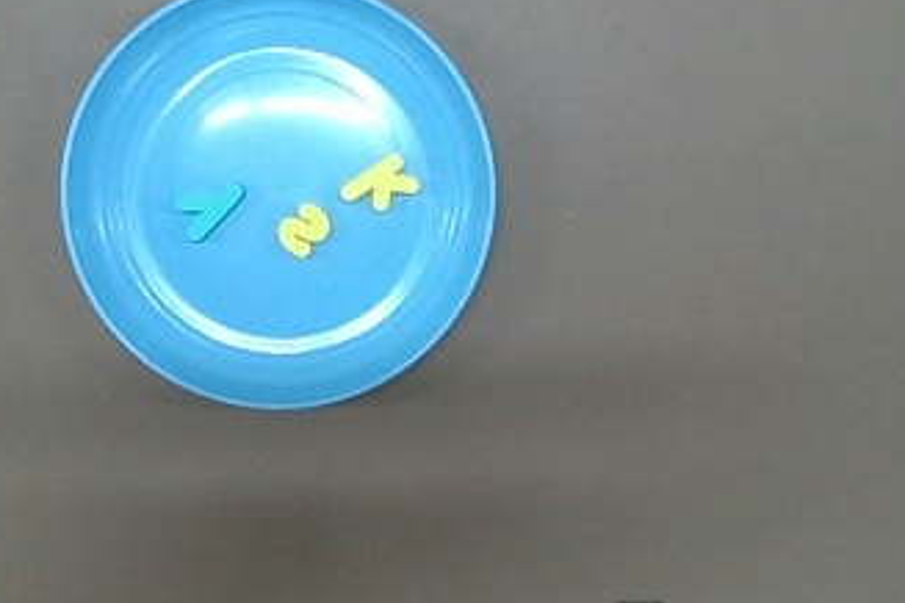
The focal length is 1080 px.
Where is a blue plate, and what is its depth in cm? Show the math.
Location: (250, 333)
Edge pixels: (59, 193), (496, 193)
Apparent size = 496 − 59 = 437 px
Real size ≈ 19.8 cm
Distance = focal length × real size / apparent size = 1080 × 19.8 / 437 = 48.9 cm
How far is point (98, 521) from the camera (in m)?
0.517
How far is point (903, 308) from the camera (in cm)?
51.8
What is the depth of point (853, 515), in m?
0.522
